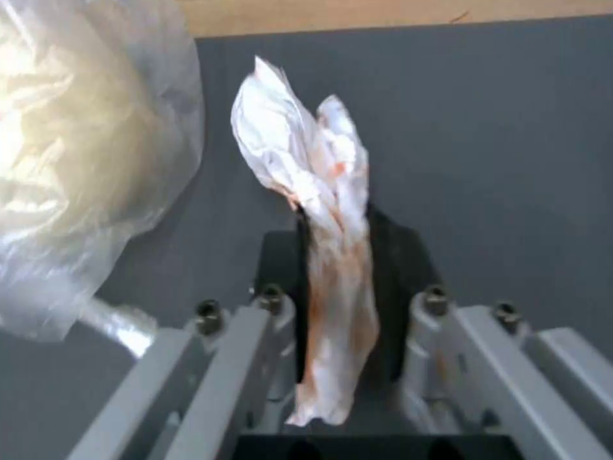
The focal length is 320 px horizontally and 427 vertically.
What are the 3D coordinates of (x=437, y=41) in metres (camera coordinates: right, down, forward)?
(0.072, -0.078, 0.172)

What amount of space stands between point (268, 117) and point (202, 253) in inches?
2.01

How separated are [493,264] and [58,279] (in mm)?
158

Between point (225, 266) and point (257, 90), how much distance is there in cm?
5.6

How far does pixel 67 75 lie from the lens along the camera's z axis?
0.090 metres

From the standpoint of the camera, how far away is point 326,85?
0.538 feet

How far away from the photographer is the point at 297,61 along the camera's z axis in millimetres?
173

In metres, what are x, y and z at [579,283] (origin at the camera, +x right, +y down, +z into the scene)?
(0.104, 0.015, 0.118)

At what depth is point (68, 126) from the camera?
0.300 ft

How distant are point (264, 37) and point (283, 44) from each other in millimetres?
12

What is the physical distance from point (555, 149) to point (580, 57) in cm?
5.3

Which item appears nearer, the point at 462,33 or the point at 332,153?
the point at 332,153

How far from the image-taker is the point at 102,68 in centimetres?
9.9

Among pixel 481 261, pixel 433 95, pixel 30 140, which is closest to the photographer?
pixel 30 140

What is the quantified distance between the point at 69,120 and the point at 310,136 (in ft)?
0.261

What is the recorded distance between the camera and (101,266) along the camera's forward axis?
0.110 m

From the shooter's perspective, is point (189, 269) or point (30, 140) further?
point (189, 269)

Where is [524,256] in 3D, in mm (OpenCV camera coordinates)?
(86, 8, 123)

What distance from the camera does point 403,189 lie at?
0.448 ft

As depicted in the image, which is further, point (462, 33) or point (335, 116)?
point (462, 33)

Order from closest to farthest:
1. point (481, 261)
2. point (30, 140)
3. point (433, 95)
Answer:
point (30, 140)
point (481, 261)
point (433, 95)

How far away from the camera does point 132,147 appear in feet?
0.353

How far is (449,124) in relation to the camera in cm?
14.8
